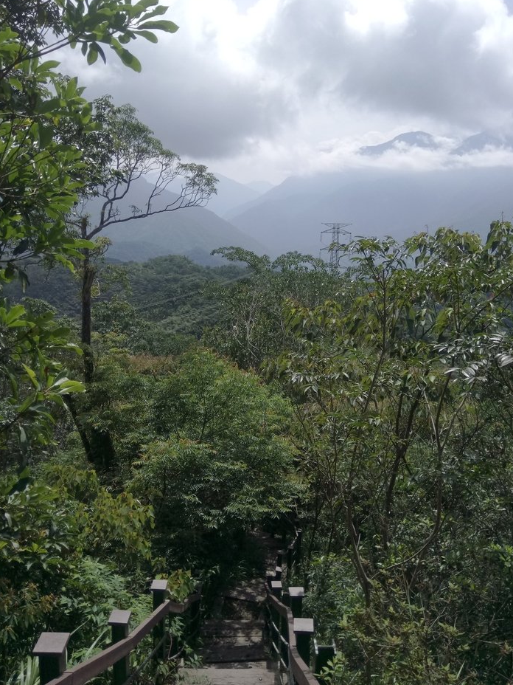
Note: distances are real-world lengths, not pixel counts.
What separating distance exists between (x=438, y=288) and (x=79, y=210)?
1238cm

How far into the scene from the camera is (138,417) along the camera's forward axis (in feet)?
35.4

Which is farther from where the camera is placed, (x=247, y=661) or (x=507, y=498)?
(x=247, y=661)

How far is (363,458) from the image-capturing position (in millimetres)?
4960

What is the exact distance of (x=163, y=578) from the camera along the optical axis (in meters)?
5.26

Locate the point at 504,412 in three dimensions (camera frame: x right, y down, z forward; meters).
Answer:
(2.27, 0.64, 5.27)

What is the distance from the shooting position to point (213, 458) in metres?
8.27

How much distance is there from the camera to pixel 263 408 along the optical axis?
31.5 feet

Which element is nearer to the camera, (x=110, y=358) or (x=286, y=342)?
(x=110, y=358)

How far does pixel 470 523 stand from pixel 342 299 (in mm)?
2260

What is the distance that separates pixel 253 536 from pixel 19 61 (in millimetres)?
10179

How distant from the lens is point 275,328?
857 inches

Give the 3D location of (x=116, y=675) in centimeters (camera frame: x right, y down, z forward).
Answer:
(-80, 188, 327)

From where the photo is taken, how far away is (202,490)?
8035 millimetres

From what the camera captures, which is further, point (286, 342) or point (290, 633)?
point (286, 342)

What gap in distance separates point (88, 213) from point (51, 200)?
12491 mm

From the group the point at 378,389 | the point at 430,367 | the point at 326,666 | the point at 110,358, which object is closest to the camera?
the point at 326,666

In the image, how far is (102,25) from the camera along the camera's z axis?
7.31 ft

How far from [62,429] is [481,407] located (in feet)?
52.4

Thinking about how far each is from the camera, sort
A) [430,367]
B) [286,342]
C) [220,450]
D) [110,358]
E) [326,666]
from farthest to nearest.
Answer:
[286,342] > [110,358] > [220,450] > [430,367] > [326,666]

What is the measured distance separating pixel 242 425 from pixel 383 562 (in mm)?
4590

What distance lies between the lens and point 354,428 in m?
4.53

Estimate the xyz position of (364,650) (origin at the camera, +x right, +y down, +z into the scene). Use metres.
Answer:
(0.61, 1.75, 3.29)
